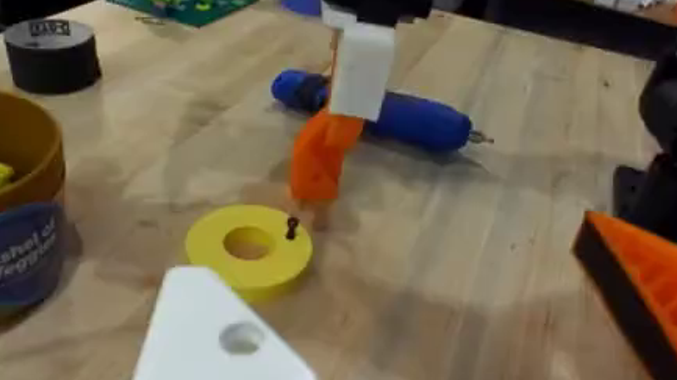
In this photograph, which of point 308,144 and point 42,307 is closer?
point 42,307

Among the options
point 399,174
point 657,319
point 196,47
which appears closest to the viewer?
point 657,319

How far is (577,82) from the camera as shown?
2.535 ft

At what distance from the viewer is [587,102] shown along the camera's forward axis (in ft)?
2.368

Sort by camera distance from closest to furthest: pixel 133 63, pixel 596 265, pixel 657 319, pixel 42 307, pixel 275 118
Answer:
pixel 657 319 < pixel 596 265 < pixel 42 307 < pixel 275 118 < pixel 133 63

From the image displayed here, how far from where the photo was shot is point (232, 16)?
2.660 ft

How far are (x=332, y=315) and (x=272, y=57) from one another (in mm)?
427

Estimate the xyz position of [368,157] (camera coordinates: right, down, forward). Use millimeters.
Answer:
(28, -31, 544)

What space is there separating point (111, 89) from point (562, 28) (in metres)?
1.539

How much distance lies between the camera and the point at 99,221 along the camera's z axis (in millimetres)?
418

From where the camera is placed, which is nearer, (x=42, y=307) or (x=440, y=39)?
(x=42, y=307)

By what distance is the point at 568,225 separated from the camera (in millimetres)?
495

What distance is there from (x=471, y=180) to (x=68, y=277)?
351 mm

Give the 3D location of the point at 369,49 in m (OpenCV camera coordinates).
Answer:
(0.020, -0.090, 0.368)

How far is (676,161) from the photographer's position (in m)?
0.418

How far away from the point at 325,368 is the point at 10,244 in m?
0.189

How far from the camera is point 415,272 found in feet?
1.375

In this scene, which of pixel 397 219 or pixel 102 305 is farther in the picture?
pixel 397 219

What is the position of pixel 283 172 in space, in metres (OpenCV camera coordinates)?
(-0.049, -0.015, 0.505)

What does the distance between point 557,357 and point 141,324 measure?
265 mm

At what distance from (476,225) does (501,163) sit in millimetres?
117

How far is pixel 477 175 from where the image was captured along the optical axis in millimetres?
543

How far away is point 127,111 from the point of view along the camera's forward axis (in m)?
0.557
